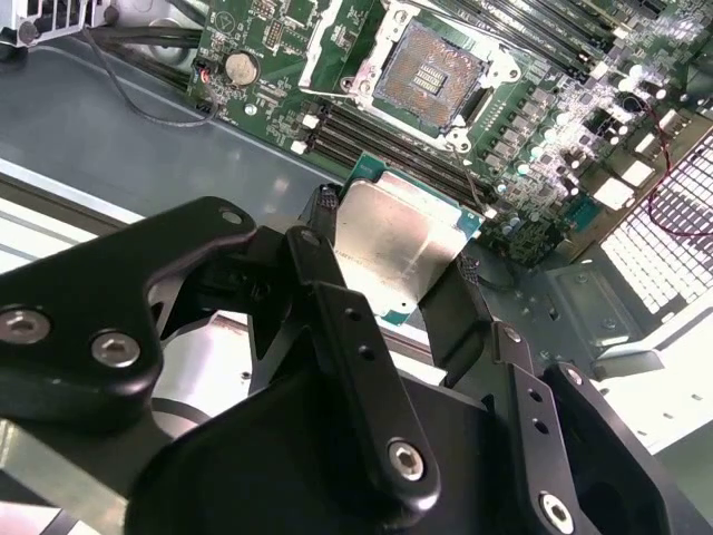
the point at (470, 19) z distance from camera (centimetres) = 26.9
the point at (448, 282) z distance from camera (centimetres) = 15.1
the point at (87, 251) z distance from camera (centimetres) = 7.8
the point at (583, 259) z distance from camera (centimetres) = 32.6
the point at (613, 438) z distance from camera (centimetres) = 9.5
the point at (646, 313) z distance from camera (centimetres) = 25.9
